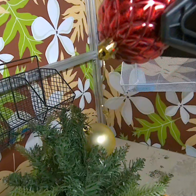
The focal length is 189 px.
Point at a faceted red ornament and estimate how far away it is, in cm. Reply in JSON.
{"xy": [133, 16], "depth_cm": 11.0}
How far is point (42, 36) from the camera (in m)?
0.659
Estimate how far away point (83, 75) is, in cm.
87.7
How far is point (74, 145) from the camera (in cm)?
26.4
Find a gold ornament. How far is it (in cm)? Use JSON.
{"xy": [101, 137], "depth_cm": 29.0}
